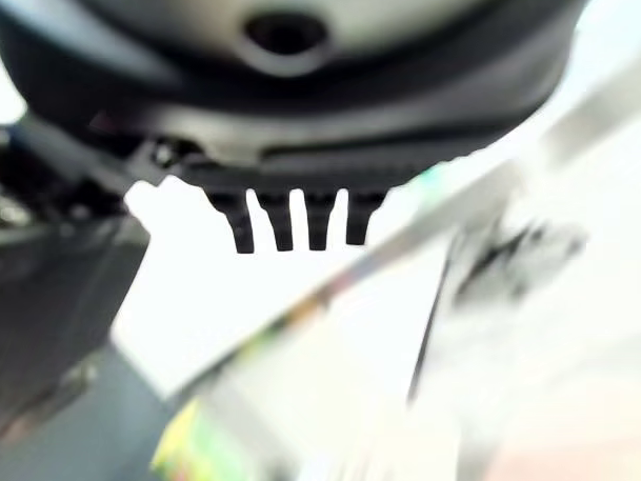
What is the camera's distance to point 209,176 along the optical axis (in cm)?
7.3

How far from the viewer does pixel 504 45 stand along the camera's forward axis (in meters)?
0.044

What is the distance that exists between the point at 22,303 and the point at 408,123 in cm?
8.0

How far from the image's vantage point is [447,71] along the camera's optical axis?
46 millimetres

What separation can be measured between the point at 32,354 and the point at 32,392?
0.043 ft

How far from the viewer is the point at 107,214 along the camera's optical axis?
0.071m

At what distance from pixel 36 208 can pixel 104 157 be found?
0.61 inches

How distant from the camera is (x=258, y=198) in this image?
99mm

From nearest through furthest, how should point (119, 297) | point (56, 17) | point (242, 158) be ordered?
point (56, 17) → point (242, 158) → point (119, 297)

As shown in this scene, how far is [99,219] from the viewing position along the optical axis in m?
0.069

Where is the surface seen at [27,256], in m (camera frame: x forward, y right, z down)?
(0.057, -0.054, 0.003)

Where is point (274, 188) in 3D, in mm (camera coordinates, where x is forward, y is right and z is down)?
(81, -12, -13)

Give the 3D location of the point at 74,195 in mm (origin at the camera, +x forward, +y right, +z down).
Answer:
(64, -50, -9)

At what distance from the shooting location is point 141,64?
1.73 inches

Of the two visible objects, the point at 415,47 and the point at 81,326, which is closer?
the point at 415,47

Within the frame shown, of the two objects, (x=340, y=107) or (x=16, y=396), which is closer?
(x=340, y=107)

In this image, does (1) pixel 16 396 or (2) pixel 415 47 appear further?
(1) pixel 16 396

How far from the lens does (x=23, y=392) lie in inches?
2.83

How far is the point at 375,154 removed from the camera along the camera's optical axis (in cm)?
5.9

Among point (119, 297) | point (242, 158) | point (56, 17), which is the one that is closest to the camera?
point (56, 17)

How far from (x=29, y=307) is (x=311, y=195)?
73mm
